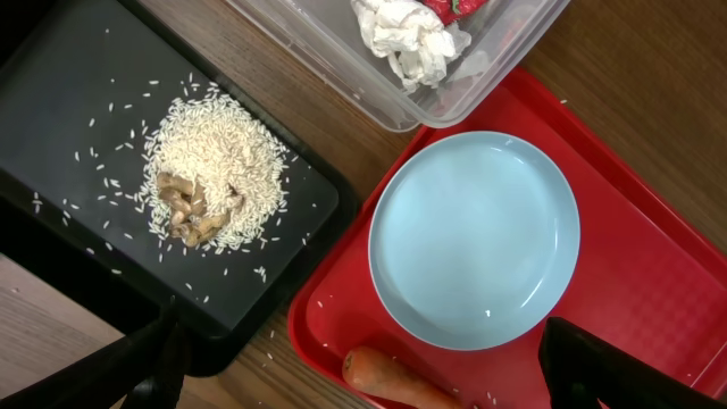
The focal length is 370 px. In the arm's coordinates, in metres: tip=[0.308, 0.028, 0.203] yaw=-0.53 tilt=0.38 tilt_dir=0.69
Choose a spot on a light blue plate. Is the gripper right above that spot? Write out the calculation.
Light blue plate: at (475, 236)
Where the gripper would land: (327, 219)
Gap right in the image ≈ 0.129 m
Gap up in the image ≈ -0.017 m
Image right, in the arm's axes = (cos(yaw), sin(yaw)) = (cos(-0.53), sin(-0.53)) = (0.863, -0.506)
Image up, in the arm's axes = (-sin(yaw), cos(yaw)) = (0.506, 0.863)
Move = gap right * image right + gap up * image up = 0.129 * (0.863, -0.506) + (-0.017) * (0.506, 0.863) = (0.103, -0.080) m
Target = tip + move = (0.308, 0.028) + (0.103, -0.080) = (0.411, -0.052) m
Distance to move = sqrt(0.103^2 + (-0.080)^2) = 0.130 m
Lined up (within 0.02 m)? 0.130 >= 0.02, so no
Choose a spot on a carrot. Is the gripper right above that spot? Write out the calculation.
Carrot: at (375, 374)
Where the gripper would land: (327, 219)
Gap right in the image ≈ 0.037 m
Gap up in the image ≈ -0.122 m
Image right, in the arm's axes = (cos(yaw), sin(yaw)) = (cos(-0.53), sin(-0.53)) = (0.863, -0.506)
Image up, in the arm's axes = (-sin(yaw), cos(yaw)) = (0.506, 0.863)
Move = gap right * image right + gap up * image up = 0.037 * (0.863, -0.506) + (-0.122) * (0.506, 0.863) = (-0.030, -0.124) m
Target = tip + move = (0.308, 0.028) + (-0.030, -0.124) = (0.278, -0.096) m
Distance to move = sqrt((-0.030)^2 + (-0.124)^2) = 0.128 m
Lined up (within 0.02 m)? 0.128 >= 0.02, so no
